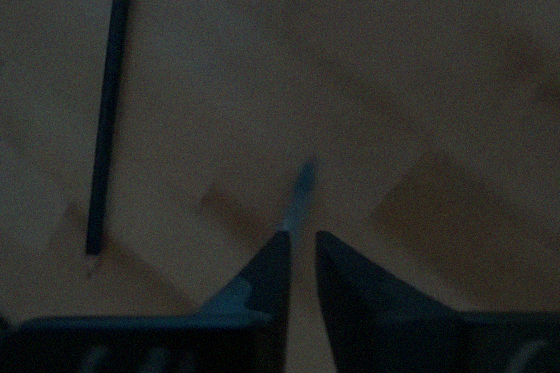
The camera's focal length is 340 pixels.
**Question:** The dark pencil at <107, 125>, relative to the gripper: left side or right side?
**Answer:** left

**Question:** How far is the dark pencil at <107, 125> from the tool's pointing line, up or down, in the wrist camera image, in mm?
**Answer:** up: 27 mm

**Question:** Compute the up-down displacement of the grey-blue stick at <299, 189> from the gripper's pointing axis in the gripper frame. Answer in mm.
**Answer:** up: 3 mm

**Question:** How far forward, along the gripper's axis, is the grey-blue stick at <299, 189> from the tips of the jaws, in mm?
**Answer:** 41 mm

